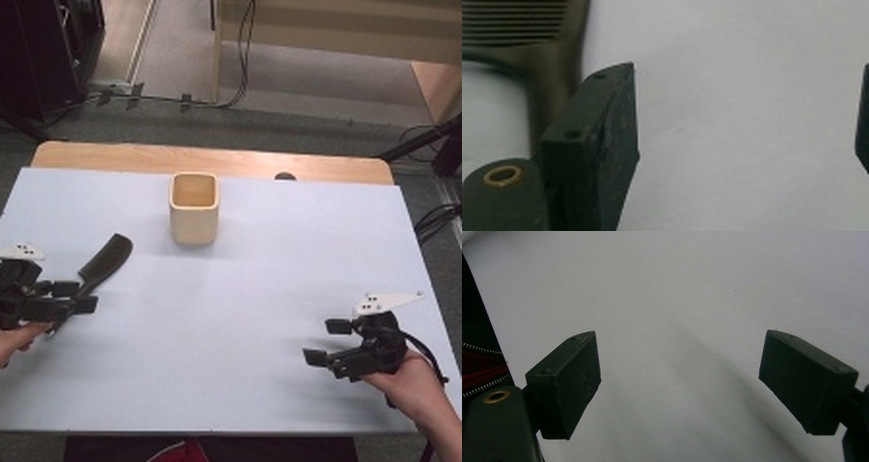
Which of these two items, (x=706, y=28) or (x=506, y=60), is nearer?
(x=506, y=60)

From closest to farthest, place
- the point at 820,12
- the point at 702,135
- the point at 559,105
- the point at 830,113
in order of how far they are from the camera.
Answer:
the point at 559,105
the point at 702,135
the point at 830,113
the point at 820,12

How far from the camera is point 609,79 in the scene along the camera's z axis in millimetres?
98

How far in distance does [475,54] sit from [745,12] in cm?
11.8

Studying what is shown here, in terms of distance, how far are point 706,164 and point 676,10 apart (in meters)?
0.070

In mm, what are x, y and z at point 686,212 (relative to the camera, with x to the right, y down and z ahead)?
(8, 35, 156)

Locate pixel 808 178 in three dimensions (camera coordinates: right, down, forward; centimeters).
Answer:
(6.0, 2.7, 17.7)

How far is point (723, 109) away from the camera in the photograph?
6.96 inches

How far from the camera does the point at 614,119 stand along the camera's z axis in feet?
0.296

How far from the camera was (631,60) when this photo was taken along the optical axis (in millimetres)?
172

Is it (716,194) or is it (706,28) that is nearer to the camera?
(716,194)

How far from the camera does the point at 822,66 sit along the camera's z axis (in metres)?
0.202

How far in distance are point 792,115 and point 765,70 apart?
0.079 feet

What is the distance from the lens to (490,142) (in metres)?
0.146

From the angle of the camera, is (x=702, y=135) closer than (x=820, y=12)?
Yes

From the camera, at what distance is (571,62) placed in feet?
0.506

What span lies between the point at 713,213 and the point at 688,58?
65 mm

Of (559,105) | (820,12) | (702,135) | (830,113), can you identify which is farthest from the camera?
(820,12)

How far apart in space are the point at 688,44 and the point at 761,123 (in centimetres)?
4.6

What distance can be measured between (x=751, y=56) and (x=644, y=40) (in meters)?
0.050

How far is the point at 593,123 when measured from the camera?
0.078 meters

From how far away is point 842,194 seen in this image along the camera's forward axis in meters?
0.178

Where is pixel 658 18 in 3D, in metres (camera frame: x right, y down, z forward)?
(-0.003, -0.042, 0.184)
